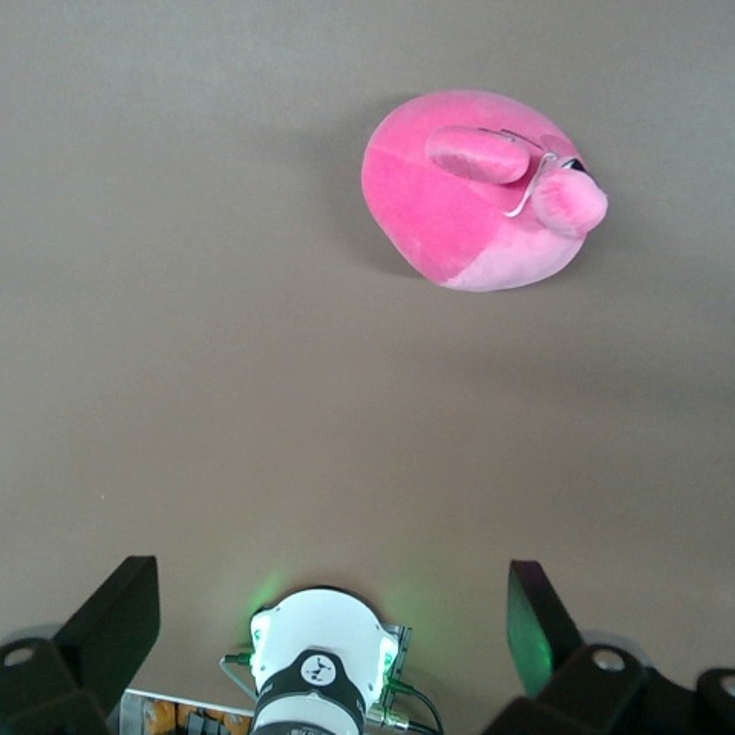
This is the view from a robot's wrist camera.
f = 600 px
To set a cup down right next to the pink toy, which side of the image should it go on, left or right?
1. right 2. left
1
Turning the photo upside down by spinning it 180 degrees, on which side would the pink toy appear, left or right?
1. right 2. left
2
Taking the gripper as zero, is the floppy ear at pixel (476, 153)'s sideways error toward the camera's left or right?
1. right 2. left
1
